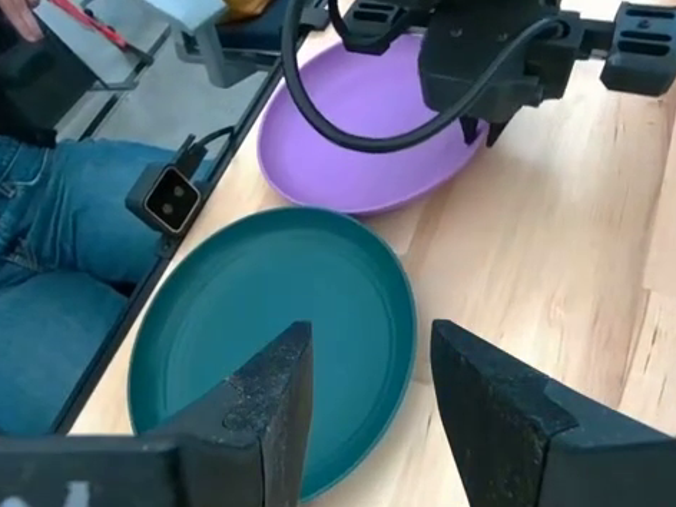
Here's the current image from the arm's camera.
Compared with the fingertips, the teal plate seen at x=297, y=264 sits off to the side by 38mm left.
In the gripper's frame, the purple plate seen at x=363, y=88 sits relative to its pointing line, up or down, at 53mm up.
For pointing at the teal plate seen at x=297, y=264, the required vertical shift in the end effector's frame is down.
